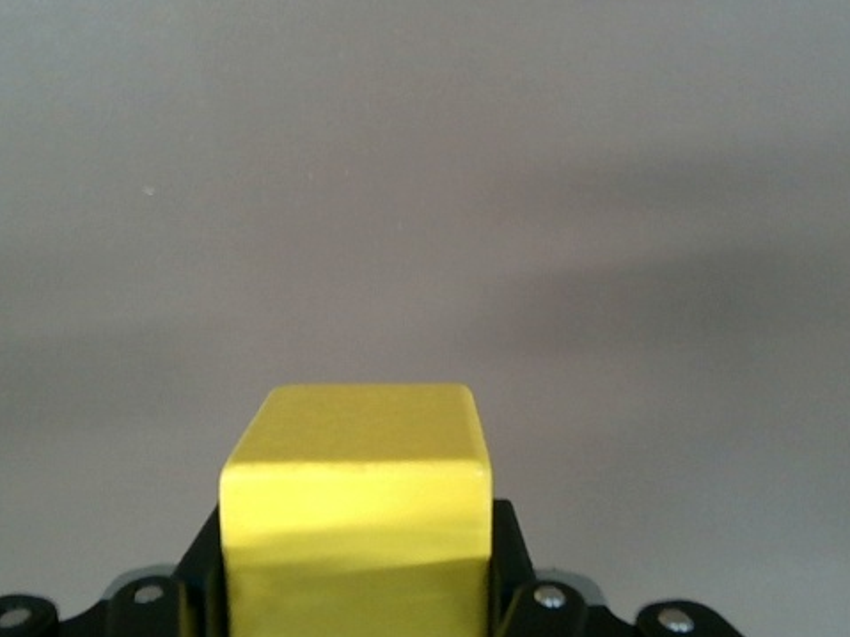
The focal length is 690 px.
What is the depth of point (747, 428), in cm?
49.2
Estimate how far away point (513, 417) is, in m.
0.481
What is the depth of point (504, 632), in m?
0.106
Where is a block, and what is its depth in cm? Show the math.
Location: (354, 487)
Edges: (222, 543), (490, 543)
Size in pixels = 490 - 222 = 268 px
True size: about 5.0 cm
Distance = focal length * true size / size in pixels = 690 * 5.0 / 268 = 12.9 cm
